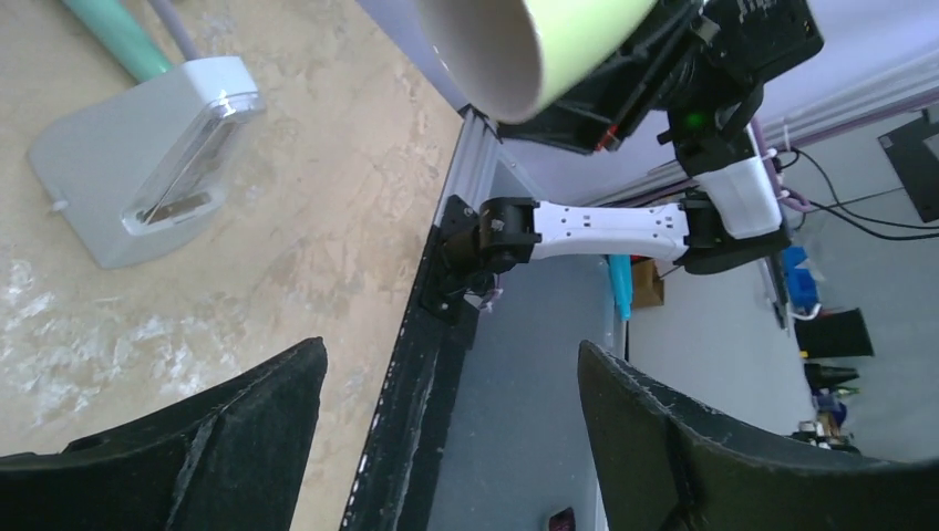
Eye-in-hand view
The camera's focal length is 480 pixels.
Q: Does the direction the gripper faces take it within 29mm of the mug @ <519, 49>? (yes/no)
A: no
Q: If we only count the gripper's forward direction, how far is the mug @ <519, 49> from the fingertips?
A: approx. 12.3cm
